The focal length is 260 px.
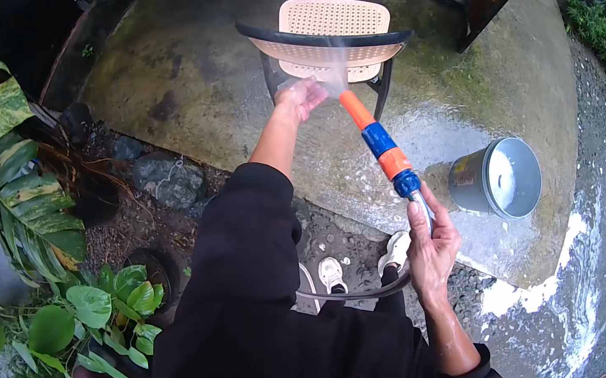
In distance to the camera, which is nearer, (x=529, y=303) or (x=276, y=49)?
(x=276, y=49)

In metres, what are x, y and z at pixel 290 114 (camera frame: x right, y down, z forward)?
(-0.018, -0.107, 0.359)

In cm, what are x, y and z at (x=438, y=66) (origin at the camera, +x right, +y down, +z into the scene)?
(71.1, -67.4, 112.6)

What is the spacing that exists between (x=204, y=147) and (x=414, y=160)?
3.391 feet

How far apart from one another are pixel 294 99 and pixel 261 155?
0.116 meters

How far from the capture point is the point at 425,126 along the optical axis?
112.8 cm

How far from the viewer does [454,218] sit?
43.12 inches

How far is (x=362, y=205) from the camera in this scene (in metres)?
1.148

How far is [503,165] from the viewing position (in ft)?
2.891

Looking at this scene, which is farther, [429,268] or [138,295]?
[138,295]

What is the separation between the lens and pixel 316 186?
45.47 inches

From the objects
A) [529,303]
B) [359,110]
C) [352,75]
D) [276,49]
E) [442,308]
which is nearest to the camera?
[442,308]

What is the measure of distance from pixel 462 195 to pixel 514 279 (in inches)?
26.62

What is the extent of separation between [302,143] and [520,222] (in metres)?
1.270

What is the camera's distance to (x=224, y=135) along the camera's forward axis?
1.229m

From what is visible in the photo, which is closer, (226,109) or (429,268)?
(429,268)

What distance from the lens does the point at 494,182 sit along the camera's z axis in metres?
0.900

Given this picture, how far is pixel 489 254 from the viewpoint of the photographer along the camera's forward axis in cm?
105.5

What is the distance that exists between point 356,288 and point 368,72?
3.190 ft

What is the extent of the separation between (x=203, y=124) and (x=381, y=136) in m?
1.158

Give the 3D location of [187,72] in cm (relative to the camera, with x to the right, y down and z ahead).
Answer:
(-68.2, -69.4, 129.1)

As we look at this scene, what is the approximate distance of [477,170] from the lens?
0.817m

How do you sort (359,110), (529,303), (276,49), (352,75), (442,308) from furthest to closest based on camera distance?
(529,303) → (352,75) → (276,49) → (359,110) → (442,308)
